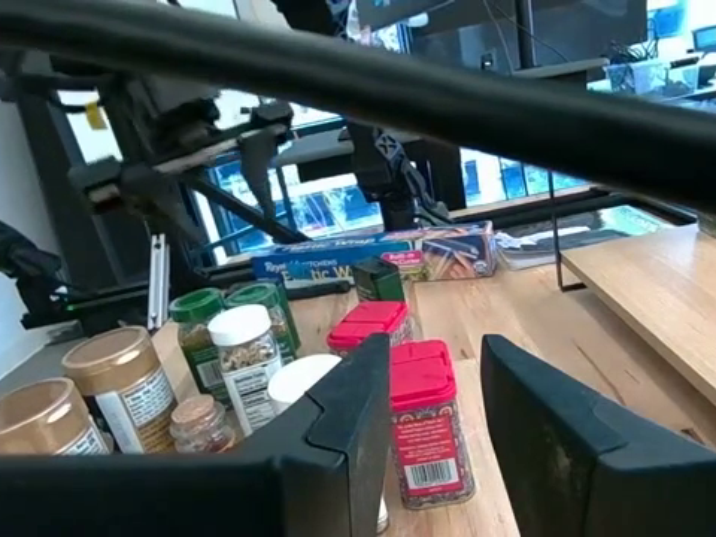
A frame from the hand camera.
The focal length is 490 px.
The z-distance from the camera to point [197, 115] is 39.2 centimetres.
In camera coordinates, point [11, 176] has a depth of 243.0 centimetres.
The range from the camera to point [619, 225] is 64.3 centimetres.
